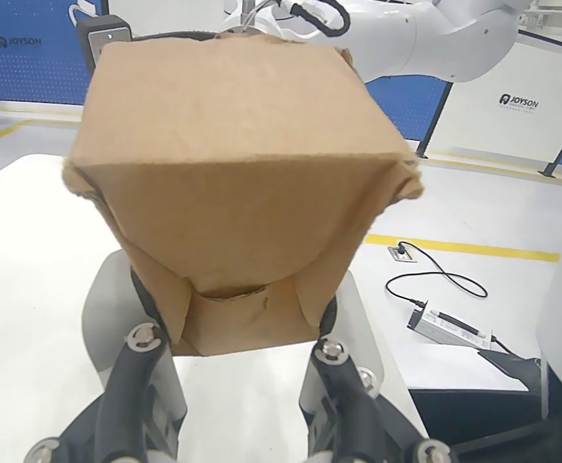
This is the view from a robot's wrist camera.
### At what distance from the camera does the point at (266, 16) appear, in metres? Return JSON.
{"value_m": 0.284}

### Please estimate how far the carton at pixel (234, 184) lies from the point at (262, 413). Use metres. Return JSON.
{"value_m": 0.240}

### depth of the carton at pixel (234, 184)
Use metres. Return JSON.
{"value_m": 0.062}

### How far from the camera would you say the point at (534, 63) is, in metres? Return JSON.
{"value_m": 2.945}

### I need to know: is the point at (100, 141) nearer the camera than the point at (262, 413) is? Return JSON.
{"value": true}

